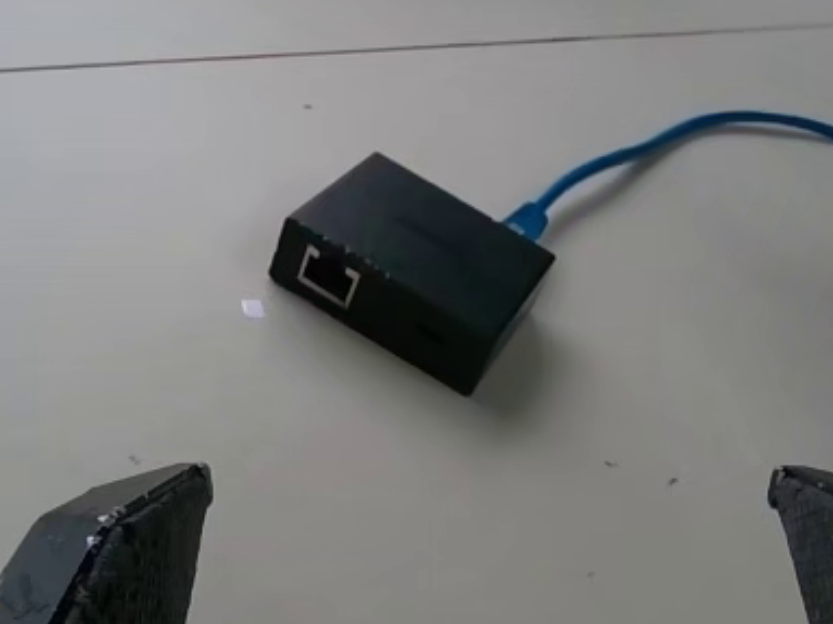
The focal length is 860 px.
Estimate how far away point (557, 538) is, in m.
0.185
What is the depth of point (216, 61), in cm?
26.2
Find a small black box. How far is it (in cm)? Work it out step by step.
Pixel: (396, 257)
Edge pixels: (306, 205), (514, 327)
Apparent size = √((514 − 306)² + (327 − 205)²) = 241 px
Physical size ≈ 5.8 cm
Depth = focal length × physical size / apparent size = 860 × 5.8 / 241 = 20.7 cm
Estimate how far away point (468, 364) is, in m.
0.201
